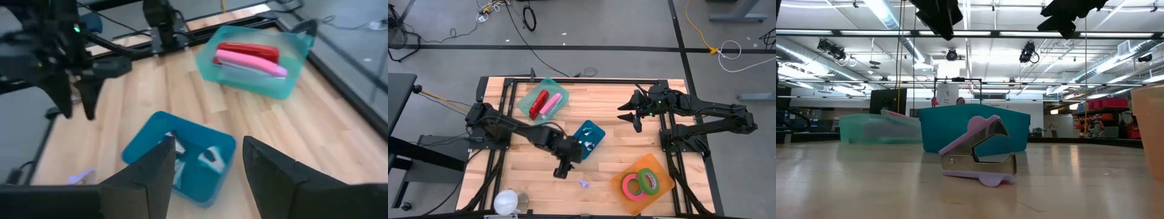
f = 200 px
To line the gripper up with the pink stapler @ [247, 57], it should move 0.123 m to the right and 0.008 m up.
Along where the gripper points, the separation between its tips and the pink stapler @ [247, 57] is 0.387 m.
